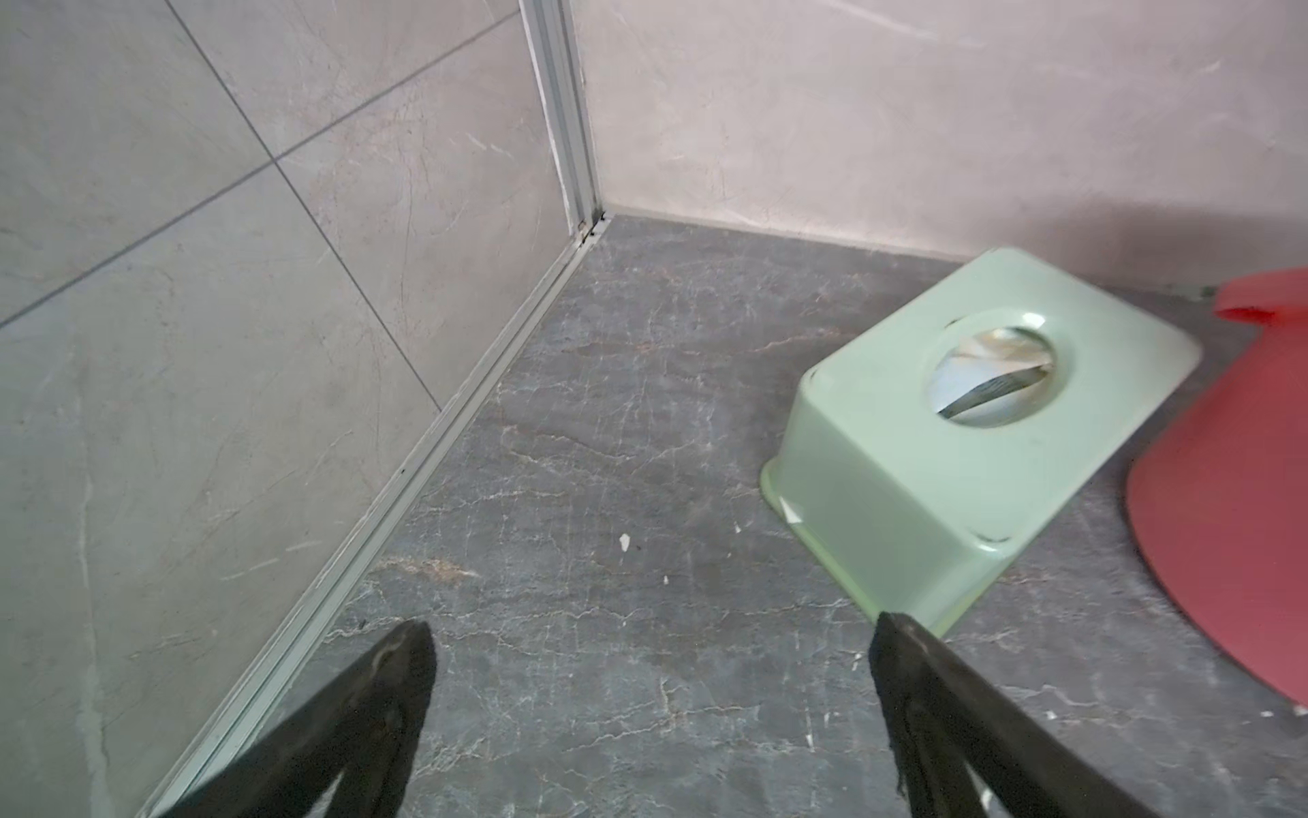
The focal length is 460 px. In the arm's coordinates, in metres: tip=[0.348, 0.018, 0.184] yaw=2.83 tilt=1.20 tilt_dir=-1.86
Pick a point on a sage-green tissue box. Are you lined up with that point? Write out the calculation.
Sage-green tissue box: pixel (951, 427)
Spot straight below the gripper: (677, 753)
Offset right in the image ~ 0.127 m
Offset up in the image ~ 0.096 m
Image right, in the arm's axes = (cos(yaw), sin(yaw)) = (cos(2.83), sin(2.83)) = (-0.952, 0.307)
Image up, in the arm's axes = (-sin(yaw), cos(yaw)) = (-0.307, -0.952)
Move = offset right * image right + offset up * image up = 0.127 * (-0.952, 0.307) + 0.096 * (-0.307, -0.952) = (-0.150, -0.052) m
Target = tip + move = (0.348, 0.018) + (-0.150, -0.052) = (0.198, -0.034) m
Length of the move = sqrt((-0.150)**2 + (-0.052)**2) = 0.159 m
Lined up (within 0.02 m)? 0.159 >= 0.02, so no
